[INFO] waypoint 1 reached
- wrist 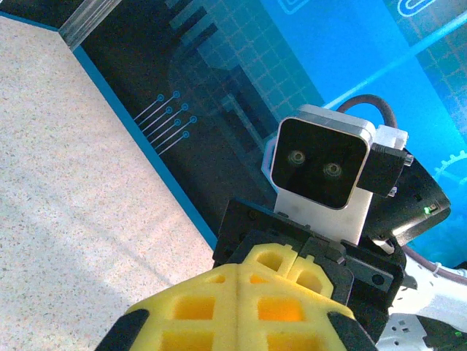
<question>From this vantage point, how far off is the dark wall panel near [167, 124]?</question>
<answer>Approx. 731 mm</answer>
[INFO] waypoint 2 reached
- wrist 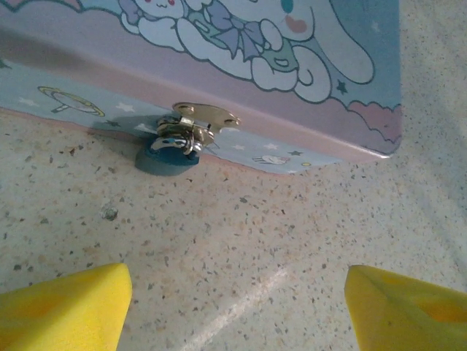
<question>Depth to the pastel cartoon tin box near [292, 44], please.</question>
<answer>Approx. 100 mm</answer>
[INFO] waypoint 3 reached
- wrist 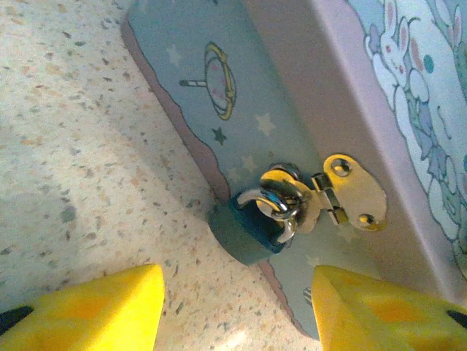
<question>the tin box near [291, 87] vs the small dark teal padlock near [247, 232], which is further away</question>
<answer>The small dark teal padlock</answer>
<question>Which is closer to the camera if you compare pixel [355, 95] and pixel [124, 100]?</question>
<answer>Pixel [355, 95]</answer>
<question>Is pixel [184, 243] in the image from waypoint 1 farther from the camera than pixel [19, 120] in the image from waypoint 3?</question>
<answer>Yes</answer>
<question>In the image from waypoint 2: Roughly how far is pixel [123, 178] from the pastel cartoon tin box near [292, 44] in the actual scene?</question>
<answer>Approx. 96 mm</answer>
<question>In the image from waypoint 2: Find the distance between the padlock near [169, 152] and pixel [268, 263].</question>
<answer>Approx. 92 mm</answer>
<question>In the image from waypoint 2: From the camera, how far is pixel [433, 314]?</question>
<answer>Approx. 71 mm</answer>
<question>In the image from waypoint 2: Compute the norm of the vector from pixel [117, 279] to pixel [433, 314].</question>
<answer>Approx. 86 mm</answer>
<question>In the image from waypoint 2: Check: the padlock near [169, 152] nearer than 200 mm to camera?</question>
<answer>Yes</answer>
